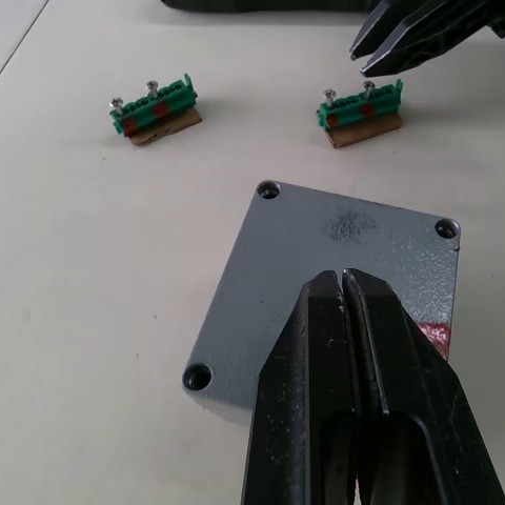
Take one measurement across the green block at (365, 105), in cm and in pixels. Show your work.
Actual span ≈ 4.7 cm
Opposite edges: (318, 119), (400, 95)
Span in the image = √((400 - 318)² + (119 - 95)²) = 85 px
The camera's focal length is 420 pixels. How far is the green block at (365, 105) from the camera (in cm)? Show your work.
Distance from the camera = focal length × actual span / span in the image = 420 × 4.7 / 85 = 23.2 cm
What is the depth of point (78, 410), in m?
0.163
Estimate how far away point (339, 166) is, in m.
0.224
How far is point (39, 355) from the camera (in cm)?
17.4
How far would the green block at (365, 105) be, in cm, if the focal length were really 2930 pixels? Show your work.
Distance from the camera = focal length × actual span / span in the image = 2930 × 4.7 / 85 = 162.0 cm
